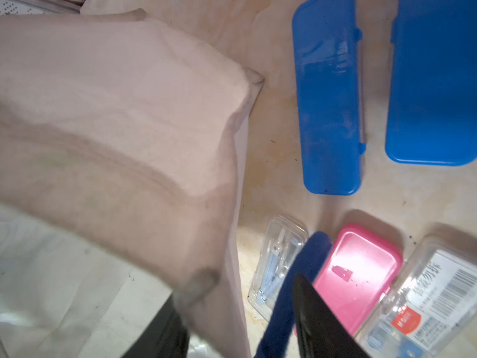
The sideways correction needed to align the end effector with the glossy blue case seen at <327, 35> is 72 mm to the right.
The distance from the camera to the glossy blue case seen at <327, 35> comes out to 163 mm.
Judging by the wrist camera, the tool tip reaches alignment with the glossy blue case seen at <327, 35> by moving up.
